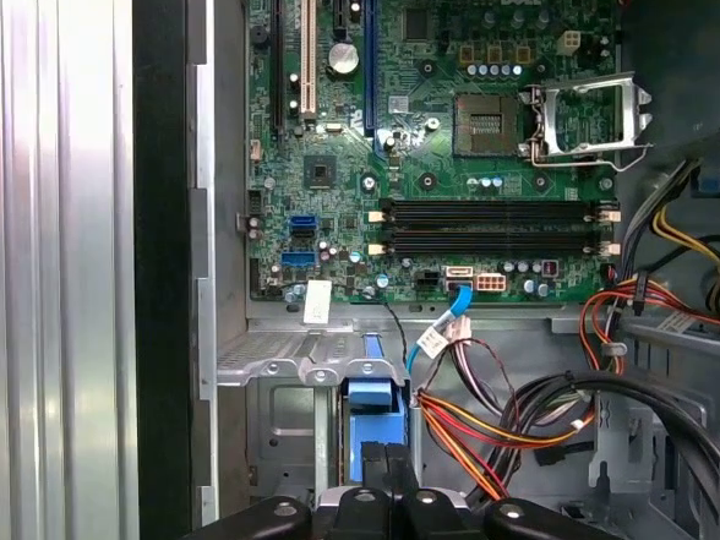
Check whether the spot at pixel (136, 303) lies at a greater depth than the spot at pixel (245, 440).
No.
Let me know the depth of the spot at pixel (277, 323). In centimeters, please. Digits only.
32.7
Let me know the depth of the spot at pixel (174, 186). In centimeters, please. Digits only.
16.7
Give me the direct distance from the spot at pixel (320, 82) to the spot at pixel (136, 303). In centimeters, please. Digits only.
21.1
